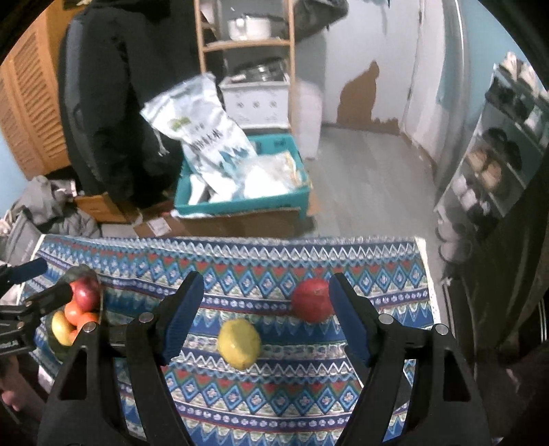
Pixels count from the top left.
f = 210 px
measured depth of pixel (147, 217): 842 mm
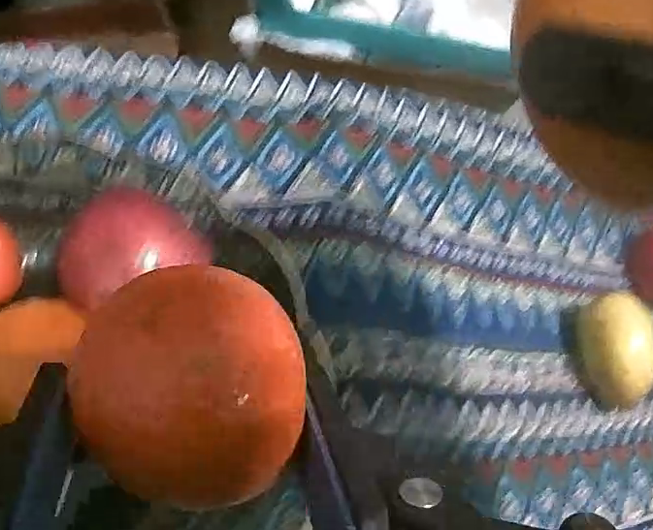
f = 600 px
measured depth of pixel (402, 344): 322 mm
